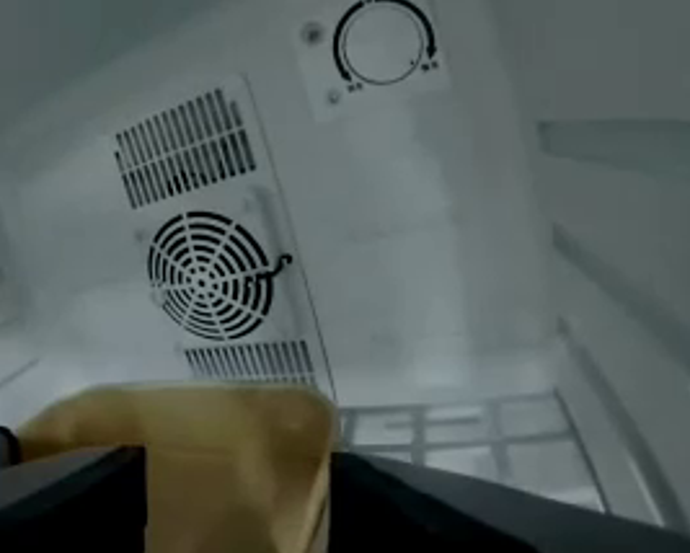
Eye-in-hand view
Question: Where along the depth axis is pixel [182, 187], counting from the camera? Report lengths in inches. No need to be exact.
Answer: 8in

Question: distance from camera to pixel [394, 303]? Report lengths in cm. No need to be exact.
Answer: 21cm

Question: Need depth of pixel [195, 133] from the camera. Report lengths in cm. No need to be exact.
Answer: 19cm

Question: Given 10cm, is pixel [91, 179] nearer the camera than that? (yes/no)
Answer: no

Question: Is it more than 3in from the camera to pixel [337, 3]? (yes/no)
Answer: yes

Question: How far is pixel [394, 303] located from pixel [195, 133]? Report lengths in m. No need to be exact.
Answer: 0.14m

